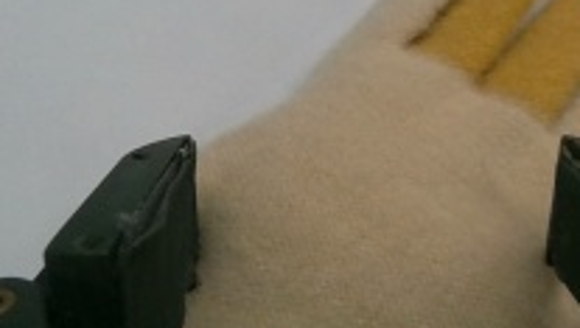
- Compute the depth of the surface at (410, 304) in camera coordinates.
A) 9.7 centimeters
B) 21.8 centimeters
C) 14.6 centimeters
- A
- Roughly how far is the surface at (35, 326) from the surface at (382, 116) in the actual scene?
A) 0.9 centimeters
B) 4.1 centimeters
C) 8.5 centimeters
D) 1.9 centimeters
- C
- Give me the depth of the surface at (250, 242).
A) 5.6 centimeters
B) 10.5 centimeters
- B
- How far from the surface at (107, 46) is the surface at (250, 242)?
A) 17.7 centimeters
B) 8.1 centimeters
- B
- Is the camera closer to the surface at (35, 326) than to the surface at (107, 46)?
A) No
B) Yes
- B
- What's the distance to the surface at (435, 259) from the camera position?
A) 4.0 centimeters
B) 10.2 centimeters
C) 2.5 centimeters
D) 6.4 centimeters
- B
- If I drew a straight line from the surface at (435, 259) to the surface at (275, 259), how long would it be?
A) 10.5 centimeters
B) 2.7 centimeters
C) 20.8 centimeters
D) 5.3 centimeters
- B
